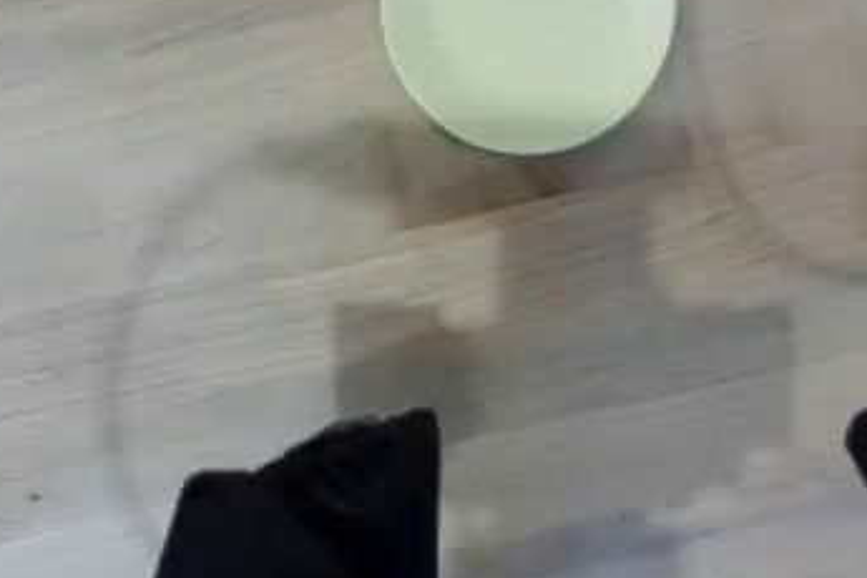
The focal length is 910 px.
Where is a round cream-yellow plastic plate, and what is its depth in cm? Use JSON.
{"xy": [526, 8], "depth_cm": 36.1}
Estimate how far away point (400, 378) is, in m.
0.384
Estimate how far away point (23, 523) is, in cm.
39.2
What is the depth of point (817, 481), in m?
0.390
